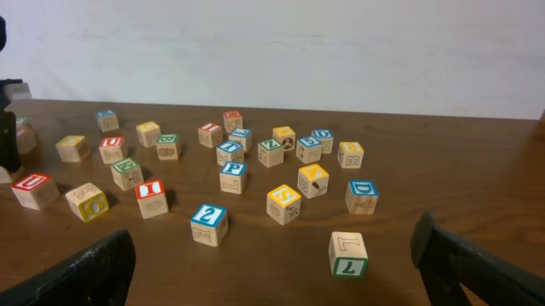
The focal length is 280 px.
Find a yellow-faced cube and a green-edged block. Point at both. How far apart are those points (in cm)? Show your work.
Yellow-faced cube: at (283, 198), depth ≈ 31.2 cm
Green-edged block: at (351, 266), depth ≈ 25.5 cm
Offset in the image plane ≈ 8.1 cm
Depth offset = 31.2 - 25.5 = 5.7 cm
Straight-line distance = sqrt(offset in the image plane^2 + depth offset^2) = sqrt(8.1^2 + 5.7^2) = 9.9 cm
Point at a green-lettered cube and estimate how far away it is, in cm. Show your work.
Position in the image: (347, 246)
Opposite edges: (348, 232), (348, 277)
Span in the image = 277 - 232 = 45 px
True span ≈ 4.2 cm
Distance from the camera = focal length * true span / span in the image = 280 * 4.2 / 45 = 26.1 cm
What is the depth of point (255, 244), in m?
0.296
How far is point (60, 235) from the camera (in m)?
0.303
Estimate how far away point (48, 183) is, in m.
0.337
